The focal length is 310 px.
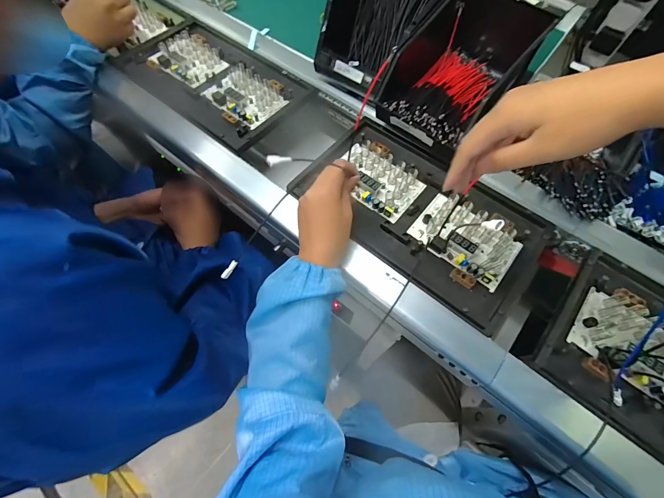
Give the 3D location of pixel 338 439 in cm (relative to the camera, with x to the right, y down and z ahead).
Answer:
(0.7, 20.5, 32.9)

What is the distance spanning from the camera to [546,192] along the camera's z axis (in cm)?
45.5

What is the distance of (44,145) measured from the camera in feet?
1.827

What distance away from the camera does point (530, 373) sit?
354 mm

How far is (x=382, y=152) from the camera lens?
0.490 metres

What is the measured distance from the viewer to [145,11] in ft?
2.208

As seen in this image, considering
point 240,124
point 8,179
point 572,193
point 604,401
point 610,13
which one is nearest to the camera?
point 8,179

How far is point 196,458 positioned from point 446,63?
1311 millimetres

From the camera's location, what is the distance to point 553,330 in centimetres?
36.5

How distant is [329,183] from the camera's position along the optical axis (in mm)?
347

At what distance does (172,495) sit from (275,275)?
104.3cm

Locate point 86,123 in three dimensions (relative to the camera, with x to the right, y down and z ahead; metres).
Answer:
(-0.467, -0.238, 0.595)

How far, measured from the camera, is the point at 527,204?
0.456m

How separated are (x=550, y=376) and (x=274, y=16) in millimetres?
814

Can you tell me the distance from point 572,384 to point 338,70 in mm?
558

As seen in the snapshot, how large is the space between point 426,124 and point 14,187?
18.36 inches

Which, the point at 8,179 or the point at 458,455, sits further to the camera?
the point at 458,455

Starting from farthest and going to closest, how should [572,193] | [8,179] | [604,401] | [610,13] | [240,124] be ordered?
[610,13]
[240,124]
[572,193]
[604,401]
[8,179]

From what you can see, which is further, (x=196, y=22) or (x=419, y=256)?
(x=196, y=22)

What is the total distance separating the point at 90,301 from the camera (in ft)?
0.914

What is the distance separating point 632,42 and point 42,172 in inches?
118.40

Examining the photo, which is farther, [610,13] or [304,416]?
[610,13]

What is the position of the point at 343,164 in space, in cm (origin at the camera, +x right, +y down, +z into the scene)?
(1.3, -9.7, 35.3)
